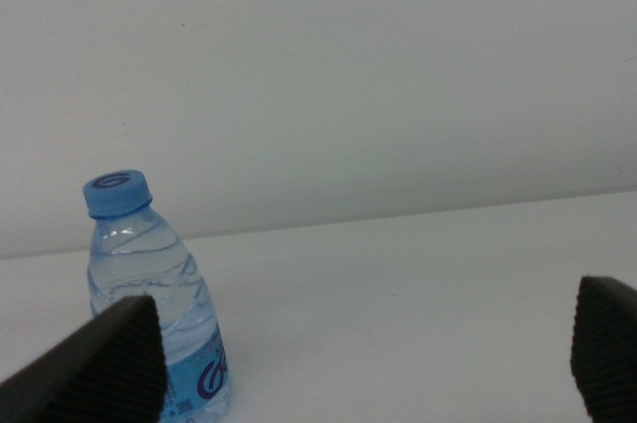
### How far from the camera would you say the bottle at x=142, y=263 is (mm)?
326 mm

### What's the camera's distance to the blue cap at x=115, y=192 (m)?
0.327 m

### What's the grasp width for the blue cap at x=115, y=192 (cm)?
3.2 cm

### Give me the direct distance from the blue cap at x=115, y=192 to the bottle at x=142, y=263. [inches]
1.6 in

